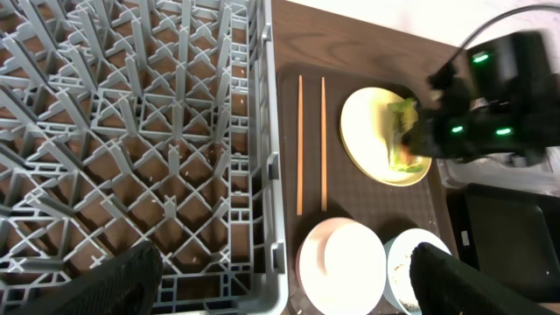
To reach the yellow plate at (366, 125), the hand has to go right.
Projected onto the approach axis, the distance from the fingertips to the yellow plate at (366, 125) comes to 40.1 cm.
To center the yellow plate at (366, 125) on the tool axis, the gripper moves 14.6 cm to the right and 9.6 cm down.
